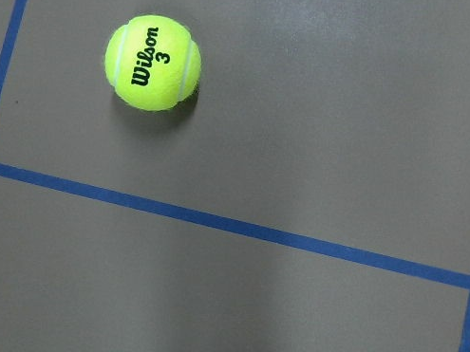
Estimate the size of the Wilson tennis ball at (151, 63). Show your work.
Physical size ≈ 6.7 cm
Edges: (104, 63), (200, 63)
Apparent size = 200 - 104 = 96 px
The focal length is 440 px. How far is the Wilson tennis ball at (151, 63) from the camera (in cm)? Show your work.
Distance from the camera = focal length × physical size / apparent size = 440 × 6.7 / 96 = 30.7 cm
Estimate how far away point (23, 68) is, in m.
0.368
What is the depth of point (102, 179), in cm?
35.3
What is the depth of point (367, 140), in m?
0.337
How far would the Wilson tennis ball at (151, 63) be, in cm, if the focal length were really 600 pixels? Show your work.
Distance from the camera = focal length × physical size / apparent size = 600 × 6.7 / 96 = 41.9 cm
